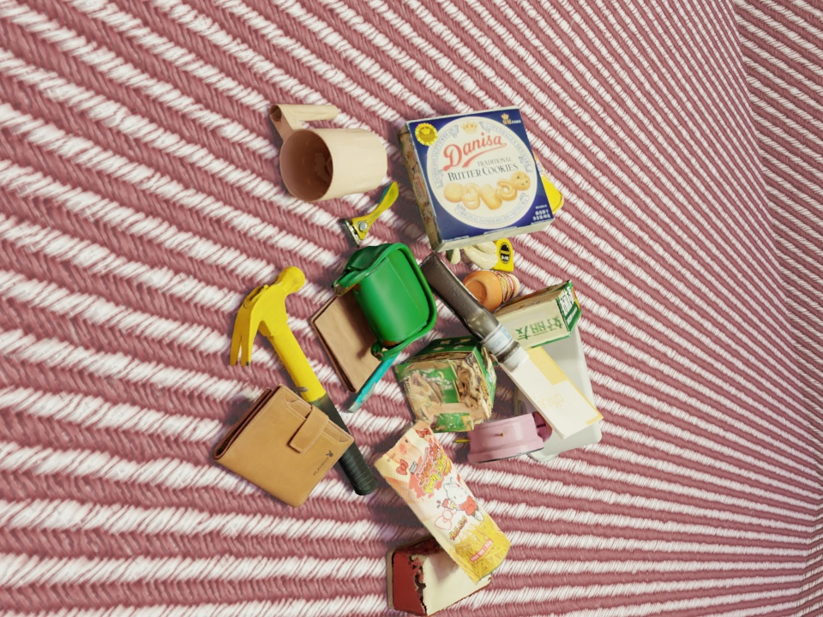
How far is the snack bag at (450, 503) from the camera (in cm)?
104.4
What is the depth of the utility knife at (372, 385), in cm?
103.5
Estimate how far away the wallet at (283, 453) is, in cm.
87.4
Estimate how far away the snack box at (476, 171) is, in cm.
110.7
